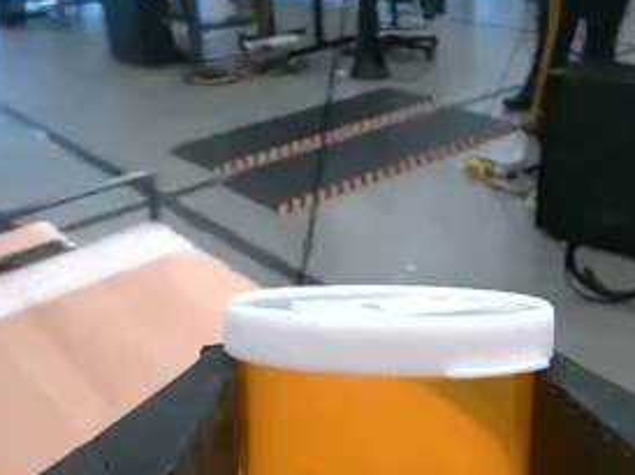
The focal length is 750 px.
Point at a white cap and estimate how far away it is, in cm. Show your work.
Location: (367, 332)
Opposite edges: (225, 325), (552, 336)
Size in pixels = sqrt((552 - 225)^2 + (336 - 325)^2) = 327 px
True size: about 4.1 cm
Distance from the camera = focal length * true size / size in pixels = 750 * 4.1 / 327 = 9.4 cm
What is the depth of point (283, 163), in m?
3.251
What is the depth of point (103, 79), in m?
4.671
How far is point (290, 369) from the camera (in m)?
0.090
